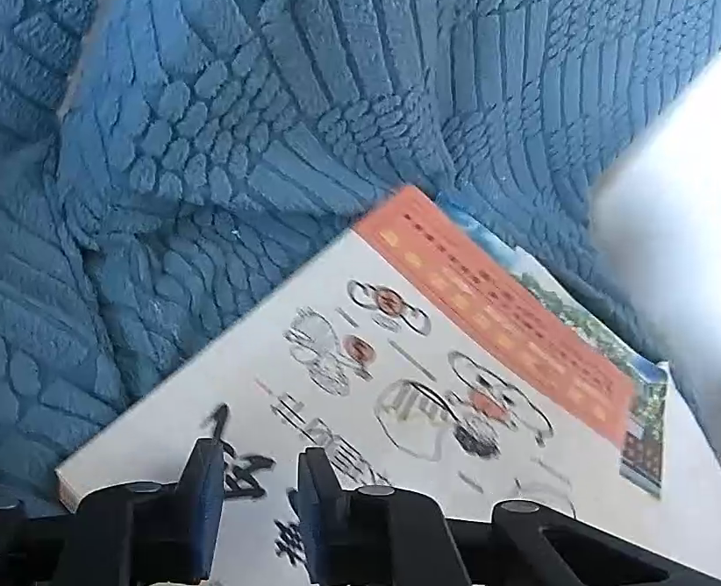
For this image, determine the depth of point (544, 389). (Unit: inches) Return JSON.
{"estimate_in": 10.3}
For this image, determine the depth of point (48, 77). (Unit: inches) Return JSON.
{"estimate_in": 6.1}
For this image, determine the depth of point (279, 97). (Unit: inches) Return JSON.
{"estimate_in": 7.2}
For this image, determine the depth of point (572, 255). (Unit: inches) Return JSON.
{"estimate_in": 13.6}
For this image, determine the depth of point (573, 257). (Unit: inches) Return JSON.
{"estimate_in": 13.6}
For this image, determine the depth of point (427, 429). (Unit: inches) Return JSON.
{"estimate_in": 8.2}
